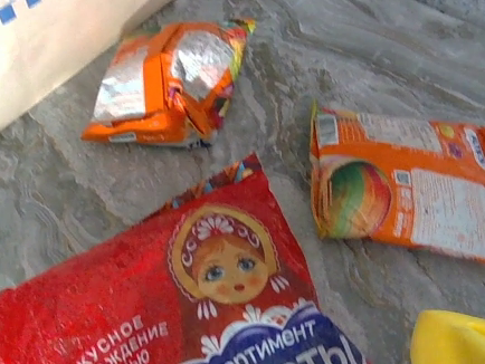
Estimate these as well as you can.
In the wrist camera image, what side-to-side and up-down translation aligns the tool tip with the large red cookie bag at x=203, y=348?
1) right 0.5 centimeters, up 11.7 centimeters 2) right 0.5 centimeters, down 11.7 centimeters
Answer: 2)
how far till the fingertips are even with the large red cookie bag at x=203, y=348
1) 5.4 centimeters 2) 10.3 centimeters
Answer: 2)
